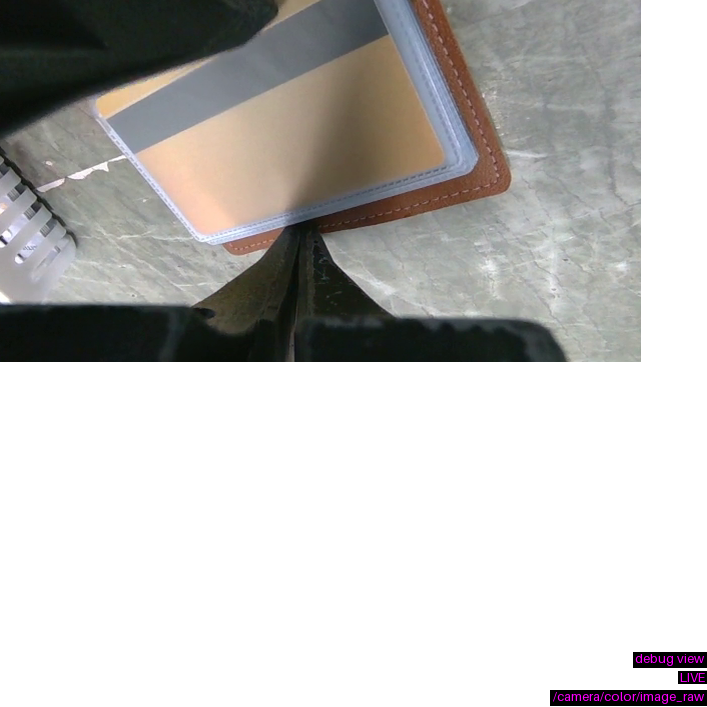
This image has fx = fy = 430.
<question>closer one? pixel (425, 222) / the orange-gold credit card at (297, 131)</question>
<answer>The orange-gold credit card at (297, 131).</answer>
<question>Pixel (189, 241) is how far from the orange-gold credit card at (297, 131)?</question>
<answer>86 mm.</answer>
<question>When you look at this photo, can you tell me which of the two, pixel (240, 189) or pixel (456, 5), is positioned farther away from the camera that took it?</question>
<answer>Pixel (240, 189).</answer>
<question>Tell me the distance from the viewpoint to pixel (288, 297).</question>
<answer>89 mm.</answer>
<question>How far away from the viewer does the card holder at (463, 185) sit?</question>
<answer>117 mm.</answer>
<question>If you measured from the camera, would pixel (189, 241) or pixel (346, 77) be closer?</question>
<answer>Pixel (346, 77).</answer>
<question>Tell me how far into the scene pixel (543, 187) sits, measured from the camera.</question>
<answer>120 mm.</answer>
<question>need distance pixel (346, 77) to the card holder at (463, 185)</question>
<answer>44 mm.</answer>
